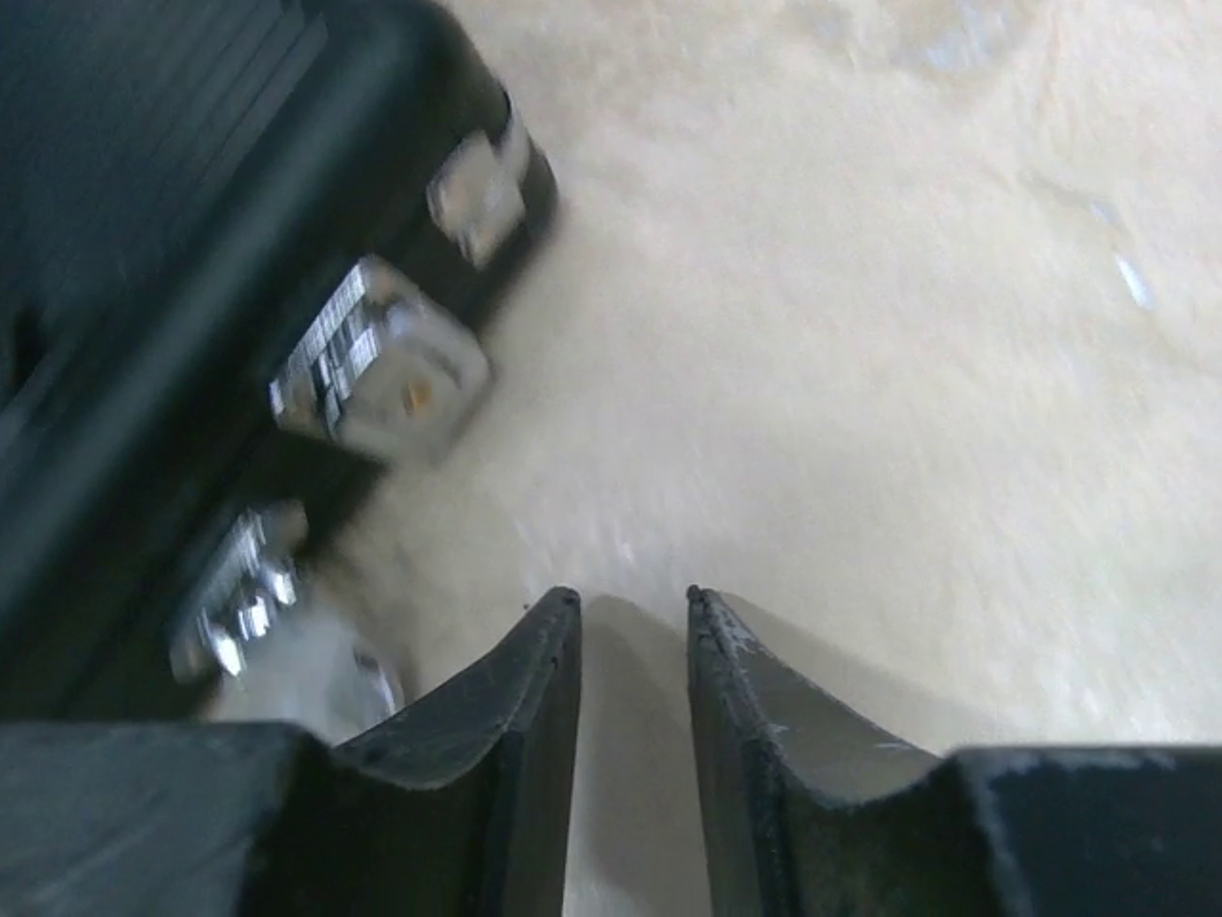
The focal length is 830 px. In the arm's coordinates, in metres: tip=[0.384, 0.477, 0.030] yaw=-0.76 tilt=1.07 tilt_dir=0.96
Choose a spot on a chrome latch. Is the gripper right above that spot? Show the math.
Chrome latch: at (379, 383)
Going straight down, the gripper lands at: (644, 619)
Gap right in the image ≈ -0.036 m
Gap up in the image ≈ 0.036 m
Image right, in the arm's axes = (cos(yaw), sin(yaw)) = (cos(-0.76), sin(-0.76)) = (0.725, -0.689)
Image up, in the arm's axes = (-sin(yaw), cos(yaw)) = (0.689, 0.725)
Move = gap right × image right + gap up × image up = -0.036 × (0.725, -0.689) + 0.036 × (0.689, 0.725) = (-0.001, 0.051) m
Target = tip + move = (0.384, 0.477) + (-0.001, 0.051) = (0.383, 0.528) m
Length of the move = √((-0.001)² + 0.051²) = 0.051 m
Lined up (within 0.02 m)? 0.051 ≥ 0.02, so no
